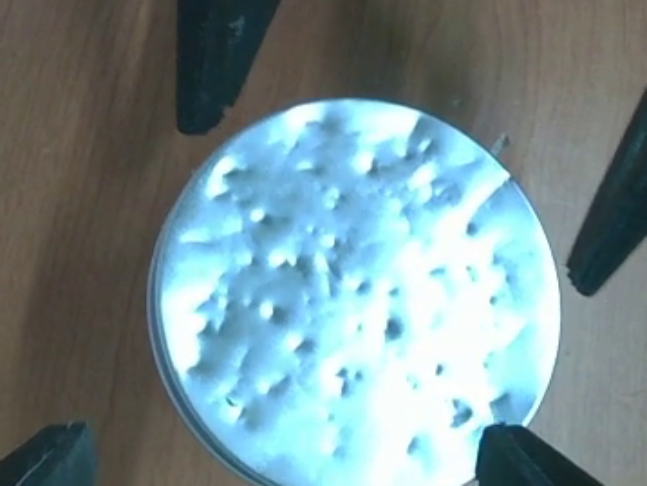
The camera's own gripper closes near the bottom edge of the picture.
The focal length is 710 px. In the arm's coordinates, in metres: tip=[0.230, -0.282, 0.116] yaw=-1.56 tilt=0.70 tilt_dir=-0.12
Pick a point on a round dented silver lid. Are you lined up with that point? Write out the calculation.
Round dented silver lid: at (356, 289)
Going straight down, the gripper lands at: (268, 454)
Offset right in the picture: about 0.017 m
Offset up in the picture: about 0.031 m
Picture right, in the arm's axes = (cos(yaw), sin(yaw)) = (cos(-1.56), sin(-1.56)) = (0.011, -1.000)
Picture up, in the arm's axes = (-sin(yaw), cos(yaw)) = (1.000, 0.011)
Move = offset right * picture right + offset up * picture up = 0.017 * (0.011, -1.000) + 0.031 * (1.000, 0.011) = (0.031, -0.017) m
Target = tip + move = (0.230, -0.282) + (0.031, -0.017) = (0.261, -0.299) m
Length of the move = sqrt(0.031^2 + (-0.017)^2) = 0.035 m
Lined up (within 0.02 m)? 0.035 >= 0.02, so no
